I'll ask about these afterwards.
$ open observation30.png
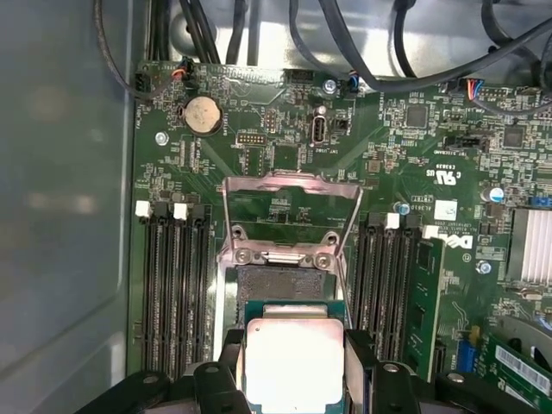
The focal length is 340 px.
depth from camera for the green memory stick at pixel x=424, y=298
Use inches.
7.3

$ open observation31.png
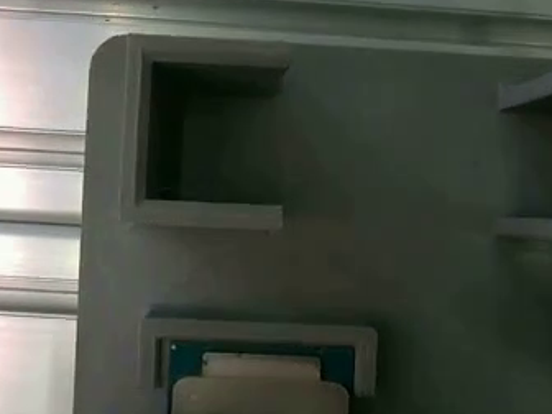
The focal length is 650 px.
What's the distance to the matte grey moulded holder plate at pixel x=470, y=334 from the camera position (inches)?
6.9

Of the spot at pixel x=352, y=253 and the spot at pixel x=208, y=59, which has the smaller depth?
spot at pixel x=208, y=59

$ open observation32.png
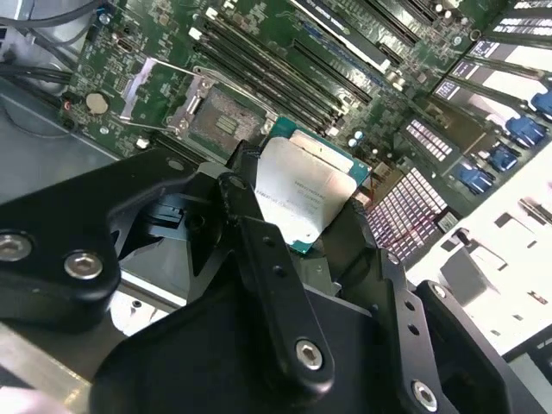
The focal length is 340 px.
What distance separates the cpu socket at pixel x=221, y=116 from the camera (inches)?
13.1

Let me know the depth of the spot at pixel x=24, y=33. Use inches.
12.1

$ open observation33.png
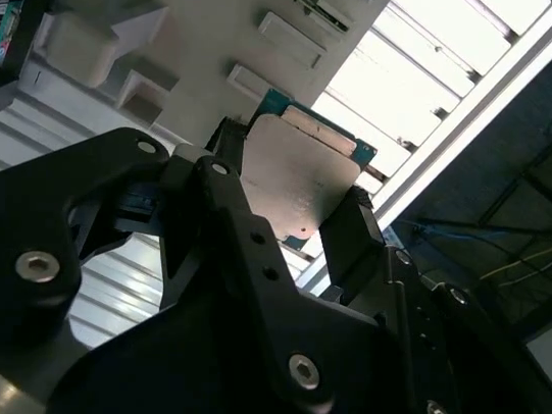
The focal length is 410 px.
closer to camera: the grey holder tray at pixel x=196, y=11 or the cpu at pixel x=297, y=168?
cpu

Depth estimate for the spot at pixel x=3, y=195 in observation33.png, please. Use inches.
2.8

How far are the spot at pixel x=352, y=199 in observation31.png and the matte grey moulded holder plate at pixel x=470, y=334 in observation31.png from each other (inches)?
1.9

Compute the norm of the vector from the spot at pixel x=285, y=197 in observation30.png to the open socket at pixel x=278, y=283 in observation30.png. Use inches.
2.0

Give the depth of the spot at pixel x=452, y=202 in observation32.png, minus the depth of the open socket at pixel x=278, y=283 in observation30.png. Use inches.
1.9

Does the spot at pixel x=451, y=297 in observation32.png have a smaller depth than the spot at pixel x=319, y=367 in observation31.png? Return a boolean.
true

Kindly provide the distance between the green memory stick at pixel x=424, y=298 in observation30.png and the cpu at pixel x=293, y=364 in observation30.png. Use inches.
3.3

